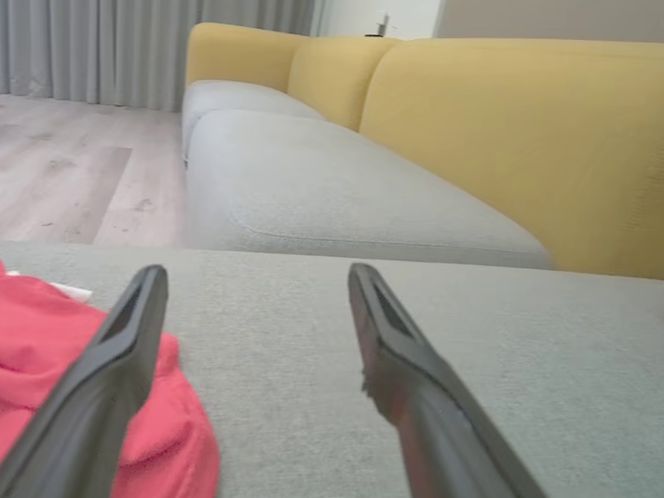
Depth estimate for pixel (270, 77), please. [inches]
The camera is 105.9 in from pixel (270, 77).
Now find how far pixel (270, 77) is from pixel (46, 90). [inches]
About 70.1 in, straight-line.
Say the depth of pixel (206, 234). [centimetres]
The camera is 73.1 cm from pixel (206, 234).
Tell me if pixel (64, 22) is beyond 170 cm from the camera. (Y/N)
Y.
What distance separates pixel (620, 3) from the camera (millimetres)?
Approximately 1143 mm.
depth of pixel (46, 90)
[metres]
3.052 m from the camera.
